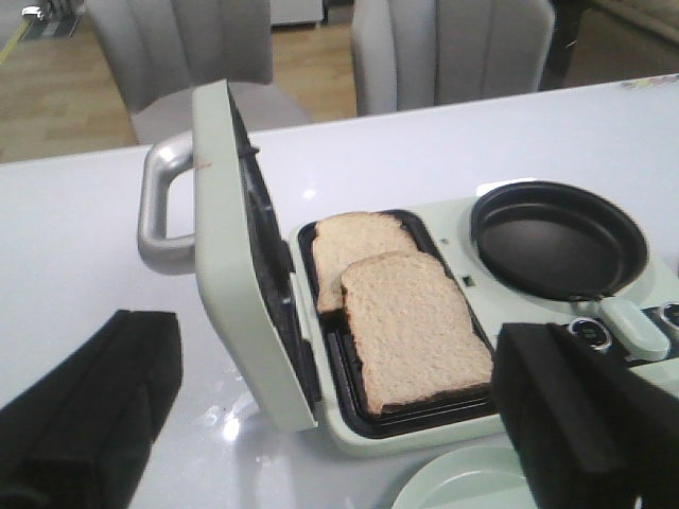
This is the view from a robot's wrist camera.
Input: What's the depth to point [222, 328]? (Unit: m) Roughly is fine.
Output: The estimated depth of point [222, 328] from the camera is 0.26 meters.
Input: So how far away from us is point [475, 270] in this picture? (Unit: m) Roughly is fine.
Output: Looking through the camera, point [475, 270] is about 0.50 meters away.
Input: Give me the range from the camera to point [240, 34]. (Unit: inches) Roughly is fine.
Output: Point [240, 34] has a depth from the camera of 60 inches.
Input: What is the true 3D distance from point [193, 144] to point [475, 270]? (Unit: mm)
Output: Taking depth into account, point [193, 144] and point [475, 270] are 289 millimeters apart.
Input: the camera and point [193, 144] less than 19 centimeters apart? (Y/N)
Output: N
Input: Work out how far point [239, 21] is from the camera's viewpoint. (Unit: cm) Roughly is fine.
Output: Point [239, 21] lies at roughly 150 centimeters from the camera.
